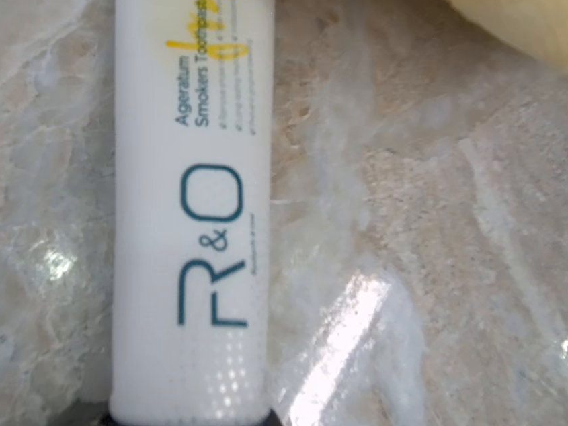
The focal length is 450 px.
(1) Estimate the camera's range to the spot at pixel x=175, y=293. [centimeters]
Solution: The depth is 8.5 cm.
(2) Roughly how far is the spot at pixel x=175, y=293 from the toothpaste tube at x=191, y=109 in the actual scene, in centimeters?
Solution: About 3.6 cm apart.
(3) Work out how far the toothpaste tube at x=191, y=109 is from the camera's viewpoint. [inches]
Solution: About 3.7 in from the camera.
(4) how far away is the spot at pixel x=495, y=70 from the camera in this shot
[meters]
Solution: The spot at pixel x=495, y=70 sits about 0.152 m away.
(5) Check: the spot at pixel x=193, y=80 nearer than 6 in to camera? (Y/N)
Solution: Y
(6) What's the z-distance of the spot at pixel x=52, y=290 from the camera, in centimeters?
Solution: Maybe 9.7 cm.
